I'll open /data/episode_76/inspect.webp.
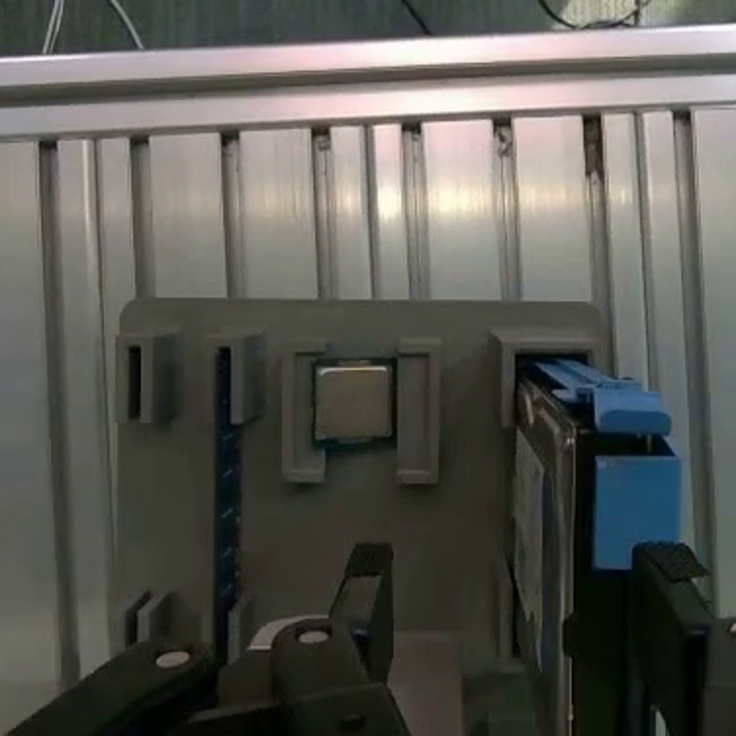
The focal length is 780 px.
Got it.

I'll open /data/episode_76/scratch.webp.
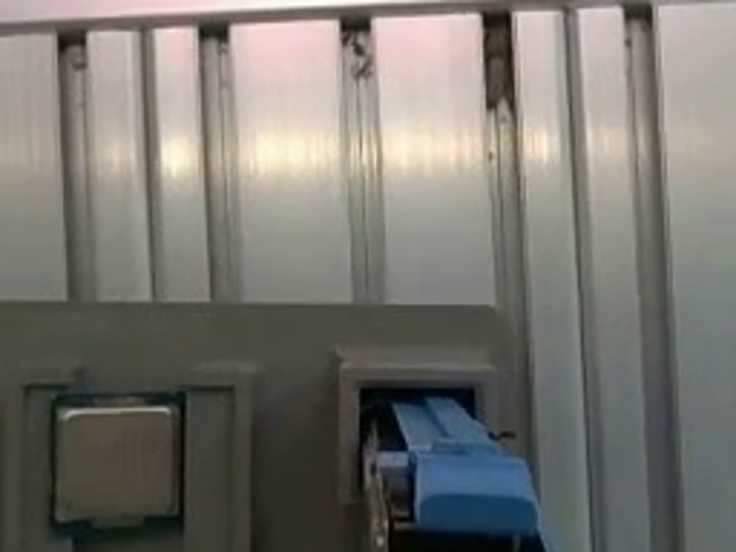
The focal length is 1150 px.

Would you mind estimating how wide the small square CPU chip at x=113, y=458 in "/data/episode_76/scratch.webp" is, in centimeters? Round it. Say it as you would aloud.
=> Three centimetres
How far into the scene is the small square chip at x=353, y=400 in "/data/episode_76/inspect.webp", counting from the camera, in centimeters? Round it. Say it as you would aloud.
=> Thirty-two centimetres
